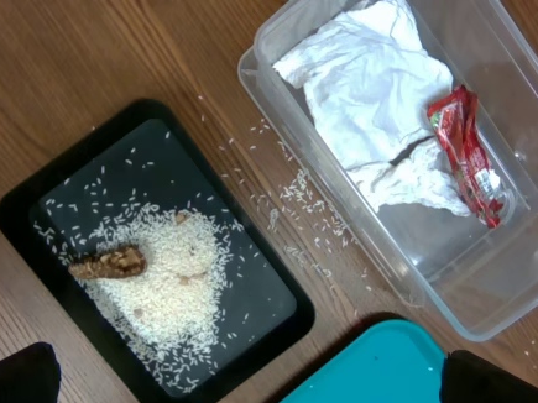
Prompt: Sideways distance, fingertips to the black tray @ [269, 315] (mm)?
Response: right 15 mm

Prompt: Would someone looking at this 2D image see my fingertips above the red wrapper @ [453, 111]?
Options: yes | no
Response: no

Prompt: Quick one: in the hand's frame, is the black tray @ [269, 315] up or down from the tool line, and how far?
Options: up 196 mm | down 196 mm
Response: down 196 mm

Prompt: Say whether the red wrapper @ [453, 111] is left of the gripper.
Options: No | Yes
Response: No

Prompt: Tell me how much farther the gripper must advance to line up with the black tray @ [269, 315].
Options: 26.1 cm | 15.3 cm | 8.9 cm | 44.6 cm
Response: 26.1 cm

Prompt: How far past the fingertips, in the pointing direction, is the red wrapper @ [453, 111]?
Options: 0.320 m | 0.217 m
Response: 0.320 m

